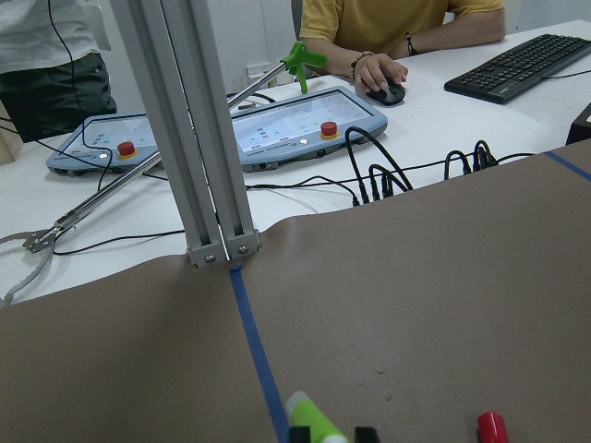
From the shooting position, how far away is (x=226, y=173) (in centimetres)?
36.8

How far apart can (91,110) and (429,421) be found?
1217mm

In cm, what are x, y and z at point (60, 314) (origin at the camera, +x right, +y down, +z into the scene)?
(-21.4, 8.6, 38.7)

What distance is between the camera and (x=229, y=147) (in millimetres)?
352

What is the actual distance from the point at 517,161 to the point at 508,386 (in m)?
0.309

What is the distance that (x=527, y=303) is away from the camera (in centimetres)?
34.3

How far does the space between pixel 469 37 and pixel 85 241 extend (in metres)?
1.089

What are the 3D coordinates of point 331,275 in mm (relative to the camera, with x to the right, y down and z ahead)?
(32, 51, 391)

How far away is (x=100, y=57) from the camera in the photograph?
49.55 inches

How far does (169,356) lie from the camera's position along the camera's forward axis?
33.8cm

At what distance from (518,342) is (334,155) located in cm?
51.2

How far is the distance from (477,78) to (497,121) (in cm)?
17.5

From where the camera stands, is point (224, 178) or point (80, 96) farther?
point (80, 96)

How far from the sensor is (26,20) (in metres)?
1.059

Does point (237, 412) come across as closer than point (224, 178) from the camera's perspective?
Yes

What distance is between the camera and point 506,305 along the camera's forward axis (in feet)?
1.126

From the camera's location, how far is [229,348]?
1.110ft

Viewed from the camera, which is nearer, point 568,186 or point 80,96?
point 568,186

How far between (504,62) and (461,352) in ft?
2.975

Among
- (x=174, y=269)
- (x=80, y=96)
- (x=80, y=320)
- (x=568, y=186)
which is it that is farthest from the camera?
(x=80, y=96)

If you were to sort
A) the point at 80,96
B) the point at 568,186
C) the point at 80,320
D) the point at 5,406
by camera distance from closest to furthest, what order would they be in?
the point at 5,406 < the point at 80,320 < the point at 568,186 < the point at 80,96

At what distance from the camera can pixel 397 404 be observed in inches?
11.35

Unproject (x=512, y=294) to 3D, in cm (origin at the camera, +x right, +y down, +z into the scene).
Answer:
(18.0, 6.2, 35.2)
